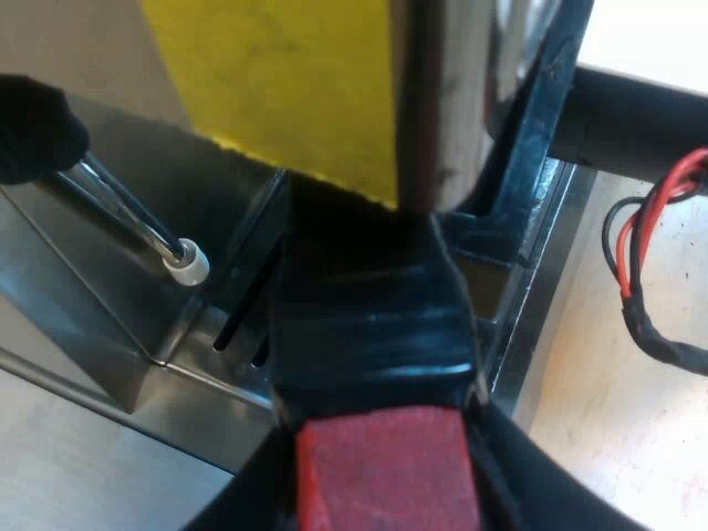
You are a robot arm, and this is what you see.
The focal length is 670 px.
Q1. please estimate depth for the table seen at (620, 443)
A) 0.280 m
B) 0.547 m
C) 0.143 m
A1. A

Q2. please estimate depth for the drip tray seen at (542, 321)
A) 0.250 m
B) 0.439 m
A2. A

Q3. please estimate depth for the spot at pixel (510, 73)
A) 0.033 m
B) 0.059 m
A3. B

